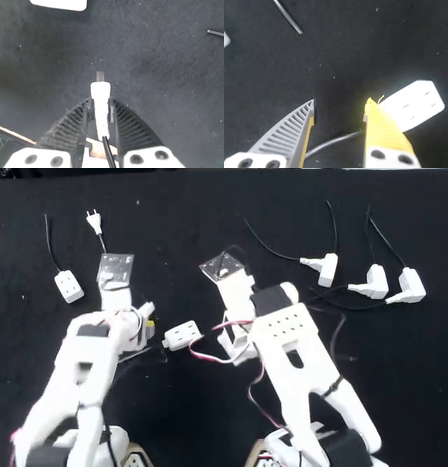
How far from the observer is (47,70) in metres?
0.187

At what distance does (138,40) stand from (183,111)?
110 mm

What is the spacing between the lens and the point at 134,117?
4.10 inches

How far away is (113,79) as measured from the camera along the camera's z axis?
189 millimetres

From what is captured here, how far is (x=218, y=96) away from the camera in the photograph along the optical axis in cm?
19.1

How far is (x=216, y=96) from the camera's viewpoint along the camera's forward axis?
0.191 m

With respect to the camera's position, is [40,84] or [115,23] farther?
[40,84]

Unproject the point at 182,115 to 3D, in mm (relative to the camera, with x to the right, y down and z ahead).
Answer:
(93, 44, 205)

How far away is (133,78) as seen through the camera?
0.187 metres

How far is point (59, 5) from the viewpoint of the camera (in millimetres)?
138

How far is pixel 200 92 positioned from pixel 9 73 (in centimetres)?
23.0

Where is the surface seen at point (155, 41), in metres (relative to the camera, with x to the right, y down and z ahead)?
(0.048, -0.042, 0.168)

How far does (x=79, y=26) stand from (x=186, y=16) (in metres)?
0.108

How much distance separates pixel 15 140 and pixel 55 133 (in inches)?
7.48

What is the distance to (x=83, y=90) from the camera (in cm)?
19.6

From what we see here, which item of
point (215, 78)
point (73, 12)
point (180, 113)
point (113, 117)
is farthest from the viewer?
point (180, 113)

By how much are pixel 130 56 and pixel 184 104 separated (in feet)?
0.304

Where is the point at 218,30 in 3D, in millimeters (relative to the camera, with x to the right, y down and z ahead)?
(110, -52, 161)

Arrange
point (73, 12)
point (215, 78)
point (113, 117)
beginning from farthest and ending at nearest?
point (215, 78)
point (73, 12)
point (113, 117)

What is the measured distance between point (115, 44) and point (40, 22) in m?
0.080

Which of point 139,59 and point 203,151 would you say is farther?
point 203,151

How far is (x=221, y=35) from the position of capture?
0.162 metres

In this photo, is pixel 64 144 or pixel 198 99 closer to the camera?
pixel 64 144
